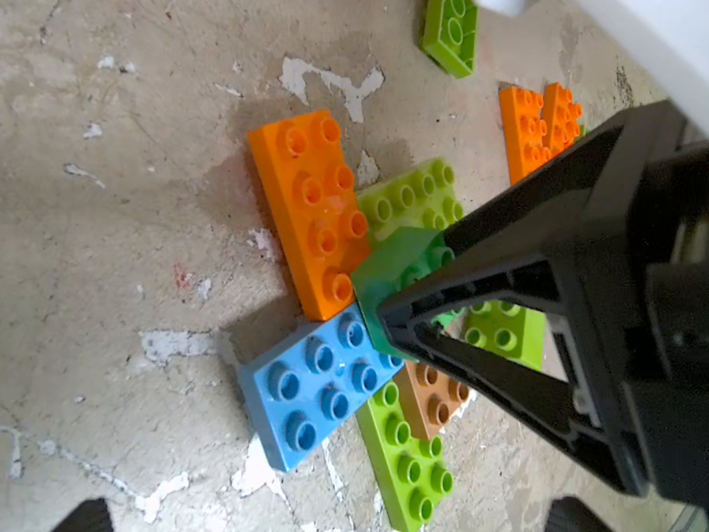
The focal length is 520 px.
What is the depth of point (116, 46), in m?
0.152
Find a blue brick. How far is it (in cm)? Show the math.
Pixel: (308, 384)
Edges: (255, 428), (367, 334)
Size in the image = √((367 - 255)² + (428 - 334)²) = 146 px
Real size ≈ 4.7 cm
Distance = focal length × real size / size in the image = 520 × 4.7 / 146 = 16.7 cm
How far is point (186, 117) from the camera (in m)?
0.166
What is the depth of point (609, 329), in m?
0.100
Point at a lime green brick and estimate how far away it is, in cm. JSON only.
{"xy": [416, 483], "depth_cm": 20.5}
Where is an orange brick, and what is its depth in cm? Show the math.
Pixel: (298, 147)
Edges: (290, 119), (345, 307)
Size in the image = √((345 - 290)² + (307 - 119)²) = 196 px
Real size ≈ 6.2 cm
Distance = focal length × real size / size in the image = 520 × 6.2 / 196 = 16.4 cm
